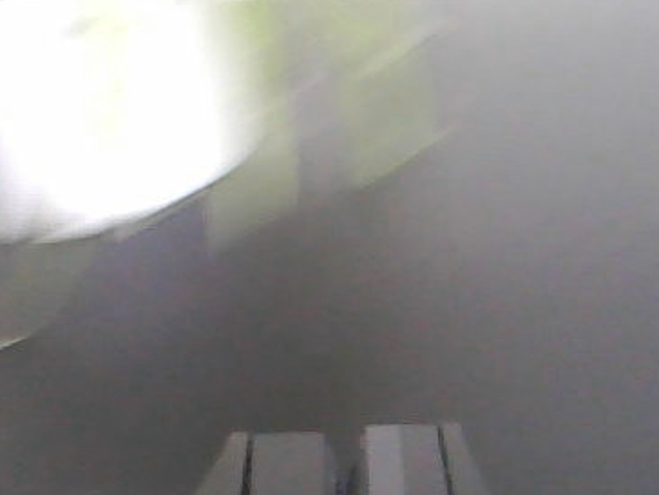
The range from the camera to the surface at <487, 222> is four hundred sixty-four millimetres.
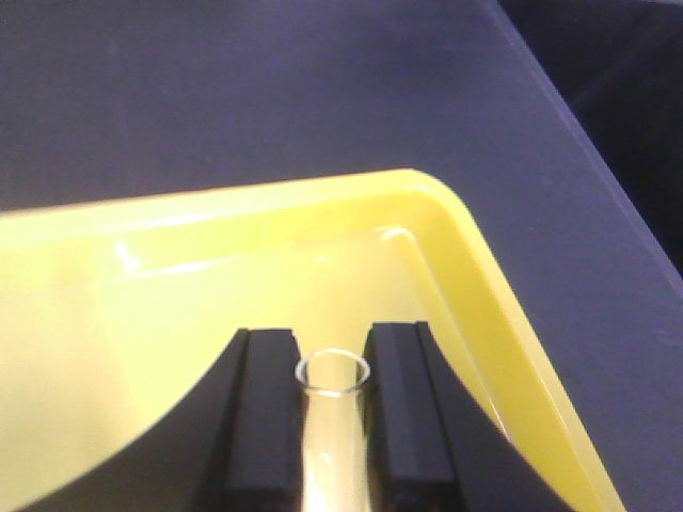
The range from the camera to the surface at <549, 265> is three hundred seventy-six millimetres.
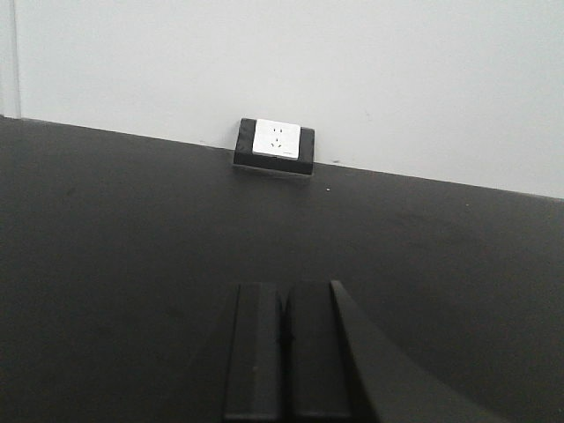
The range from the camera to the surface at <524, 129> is eight hundred seventy-eight millimetres.
